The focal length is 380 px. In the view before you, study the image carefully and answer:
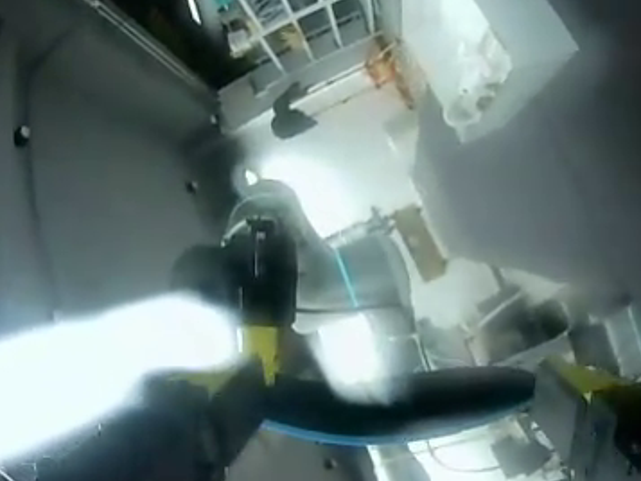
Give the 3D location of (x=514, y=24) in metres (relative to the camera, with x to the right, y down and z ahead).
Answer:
(0.211, -0.253, 0.343)

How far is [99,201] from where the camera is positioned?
2711 millimetres

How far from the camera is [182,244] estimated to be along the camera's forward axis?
3853mm

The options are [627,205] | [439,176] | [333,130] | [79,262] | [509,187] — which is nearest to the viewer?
[627,205]

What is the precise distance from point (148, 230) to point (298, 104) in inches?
106.01

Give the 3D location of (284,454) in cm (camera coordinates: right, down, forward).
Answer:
(-45.6, 211.1, 334.8)

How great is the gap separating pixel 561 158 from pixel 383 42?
4916 millimetres

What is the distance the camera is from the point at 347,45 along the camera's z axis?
4.85 metres

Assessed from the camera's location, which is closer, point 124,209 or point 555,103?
point 555,103

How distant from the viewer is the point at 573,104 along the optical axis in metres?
0.41

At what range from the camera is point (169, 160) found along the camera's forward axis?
159.56 inches

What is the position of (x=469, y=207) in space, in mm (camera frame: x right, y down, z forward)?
(568, -128, 1375)

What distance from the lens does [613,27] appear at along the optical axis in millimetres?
255

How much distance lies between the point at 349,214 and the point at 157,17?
3606mm

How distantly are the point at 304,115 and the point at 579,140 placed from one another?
15.298ft

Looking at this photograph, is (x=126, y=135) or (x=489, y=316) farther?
(x=489, y=316)

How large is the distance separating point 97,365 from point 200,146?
12.649 feet

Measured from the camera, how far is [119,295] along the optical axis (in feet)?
8.78

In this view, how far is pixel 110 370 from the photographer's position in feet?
5.39

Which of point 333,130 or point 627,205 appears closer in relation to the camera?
point 627,205

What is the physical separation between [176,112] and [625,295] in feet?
15.88

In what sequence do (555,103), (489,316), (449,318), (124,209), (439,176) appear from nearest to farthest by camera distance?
(555,103) < (439,176) < (124,209) < (489,316) < (449,318)

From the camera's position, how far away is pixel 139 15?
3.43m
